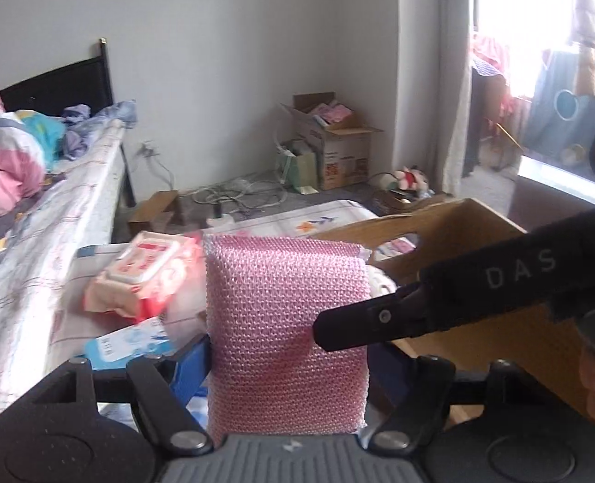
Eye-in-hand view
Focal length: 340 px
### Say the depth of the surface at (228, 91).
1806 mm.

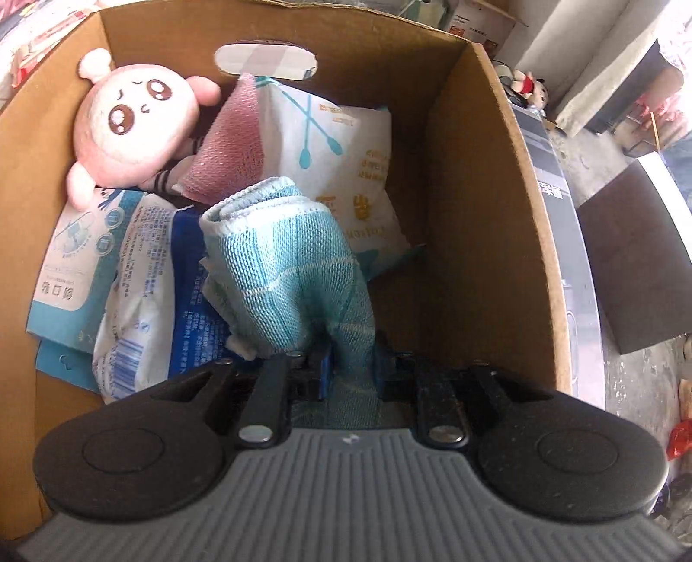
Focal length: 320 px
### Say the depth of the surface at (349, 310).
112 mm.

